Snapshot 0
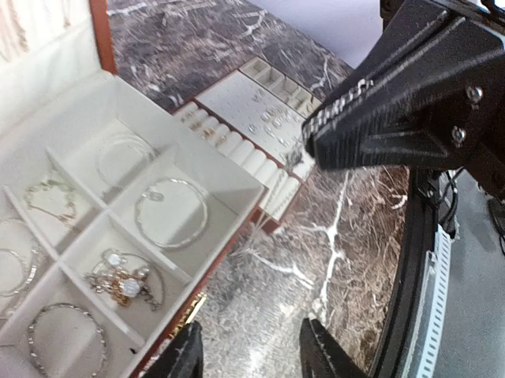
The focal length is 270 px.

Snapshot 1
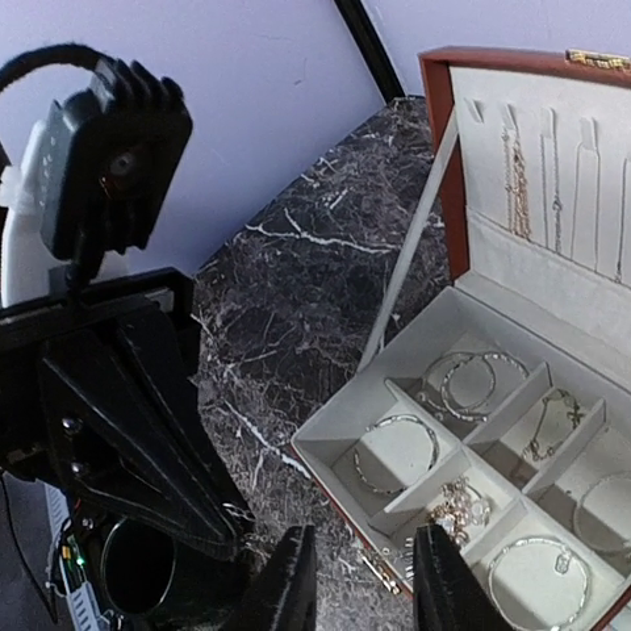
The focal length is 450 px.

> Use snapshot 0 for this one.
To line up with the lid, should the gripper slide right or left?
left
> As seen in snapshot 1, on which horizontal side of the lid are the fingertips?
left
